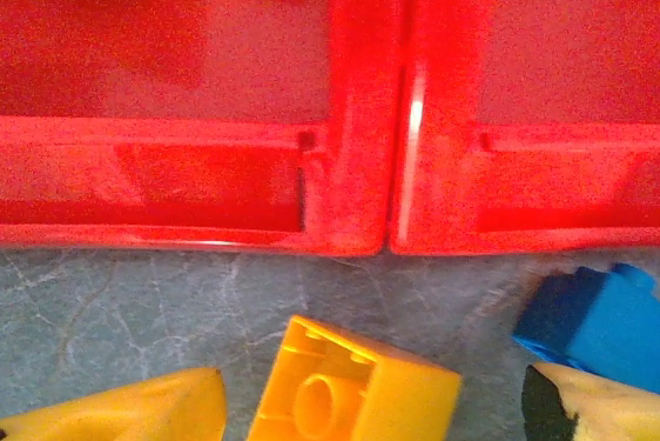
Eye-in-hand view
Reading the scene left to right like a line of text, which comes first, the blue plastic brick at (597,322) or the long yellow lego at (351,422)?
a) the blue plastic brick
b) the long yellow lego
b

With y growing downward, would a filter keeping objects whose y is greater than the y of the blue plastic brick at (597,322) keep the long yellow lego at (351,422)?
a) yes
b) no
a

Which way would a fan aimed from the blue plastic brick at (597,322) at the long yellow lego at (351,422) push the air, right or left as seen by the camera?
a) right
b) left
b

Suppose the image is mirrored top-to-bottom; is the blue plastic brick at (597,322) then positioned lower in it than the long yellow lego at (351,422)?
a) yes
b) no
a

